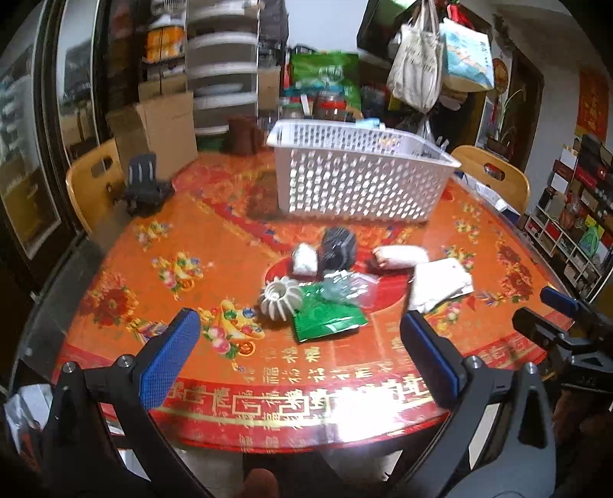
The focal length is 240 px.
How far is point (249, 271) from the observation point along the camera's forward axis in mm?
281

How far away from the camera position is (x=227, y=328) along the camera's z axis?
218mm

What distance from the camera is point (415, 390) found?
0.168 meters

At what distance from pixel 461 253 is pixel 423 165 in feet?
0.520

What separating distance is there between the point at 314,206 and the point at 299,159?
0.079 meters

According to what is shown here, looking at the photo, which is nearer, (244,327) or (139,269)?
(244,327)

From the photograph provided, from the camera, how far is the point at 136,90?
72.5cm

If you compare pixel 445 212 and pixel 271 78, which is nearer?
pixel 445 212

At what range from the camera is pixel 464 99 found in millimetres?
748

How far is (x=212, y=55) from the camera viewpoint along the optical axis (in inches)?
18.32

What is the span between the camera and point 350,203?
342 millimetres

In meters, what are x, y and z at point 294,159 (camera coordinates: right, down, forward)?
(-0.007, -0.110, 0.297)

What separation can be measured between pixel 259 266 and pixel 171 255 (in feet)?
0.419

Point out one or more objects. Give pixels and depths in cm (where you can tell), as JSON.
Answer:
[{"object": "green foil packet", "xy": [325, 318], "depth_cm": 21.6}, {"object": "round table", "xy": [191, 245], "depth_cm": 31.0}, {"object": "white ribbed ball", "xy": [281, 299], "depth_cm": 21.0}, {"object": "black phone stand", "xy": [144, 184], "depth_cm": 34.6}, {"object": "small white pack", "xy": [305, 258], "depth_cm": 26.6}, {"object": "clear plastic bag", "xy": [341, 287]}]

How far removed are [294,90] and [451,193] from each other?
0.892 m

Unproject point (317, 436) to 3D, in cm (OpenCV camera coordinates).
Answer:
(1.4, 15.4, 14.1)

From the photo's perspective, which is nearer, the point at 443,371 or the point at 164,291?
the point at 443,371

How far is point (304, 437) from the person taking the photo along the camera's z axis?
140 mm
